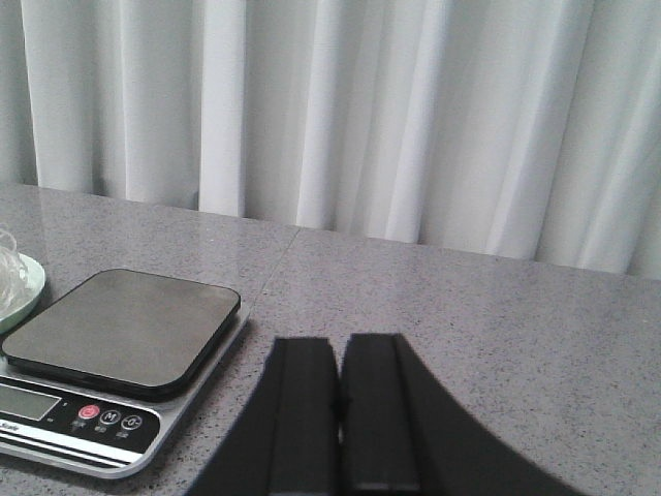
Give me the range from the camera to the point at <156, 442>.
309 mm
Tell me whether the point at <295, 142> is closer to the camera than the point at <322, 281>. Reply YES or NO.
NO
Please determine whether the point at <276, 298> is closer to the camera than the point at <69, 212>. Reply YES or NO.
YES
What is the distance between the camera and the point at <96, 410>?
327 mm
